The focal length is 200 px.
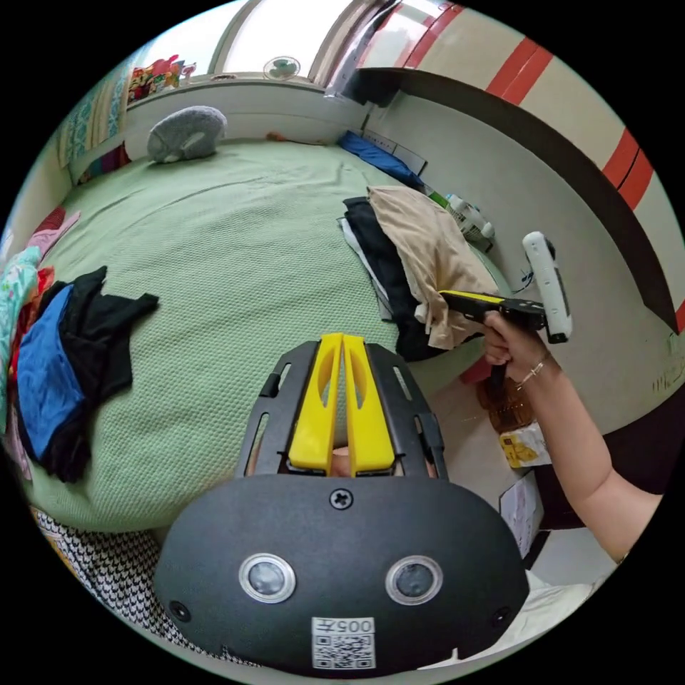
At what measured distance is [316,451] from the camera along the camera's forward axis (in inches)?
2.54

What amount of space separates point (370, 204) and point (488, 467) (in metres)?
1.39

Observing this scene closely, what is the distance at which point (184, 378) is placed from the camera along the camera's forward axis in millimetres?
211

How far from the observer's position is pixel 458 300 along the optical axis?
25.8 centimetres

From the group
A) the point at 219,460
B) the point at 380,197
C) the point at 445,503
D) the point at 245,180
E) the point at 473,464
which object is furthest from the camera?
the point at 473,464

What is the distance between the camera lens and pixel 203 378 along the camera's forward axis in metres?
0.22

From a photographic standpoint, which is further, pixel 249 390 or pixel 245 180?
pixel 245 180

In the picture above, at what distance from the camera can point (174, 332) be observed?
224mm

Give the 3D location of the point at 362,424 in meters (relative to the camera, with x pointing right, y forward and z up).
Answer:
(0.006, 0.075, -0.030)

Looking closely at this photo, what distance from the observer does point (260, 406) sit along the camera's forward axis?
0.08 metres

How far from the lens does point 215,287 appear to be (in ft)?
0.90

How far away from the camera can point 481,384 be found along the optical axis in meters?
1.01

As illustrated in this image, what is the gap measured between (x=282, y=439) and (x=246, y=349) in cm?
22.4

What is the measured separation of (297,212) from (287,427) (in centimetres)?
52.0

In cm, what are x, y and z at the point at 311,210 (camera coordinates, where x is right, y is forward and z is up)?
(-8.8, 44.4, 35.1)

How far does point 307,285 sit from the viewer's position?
13.18 inches

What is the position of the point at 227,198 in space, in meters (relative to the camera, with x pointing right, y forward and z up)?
(-0.310, 0.384, 0.388)

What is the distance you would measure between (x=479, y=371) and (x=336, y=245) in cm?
95.4

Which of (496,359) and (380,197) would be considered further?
(380,197)

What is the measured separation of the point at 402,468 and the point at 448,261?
1.227 ft

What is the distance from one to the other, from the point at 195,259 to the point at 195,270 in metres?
0.03

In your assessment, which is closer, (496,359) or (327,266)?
(496,359)

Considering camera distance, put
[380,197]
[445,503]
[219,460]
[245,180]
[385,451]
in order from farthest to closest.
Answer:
[245,180], [380,197], [219,460], [385,451], [445,503]
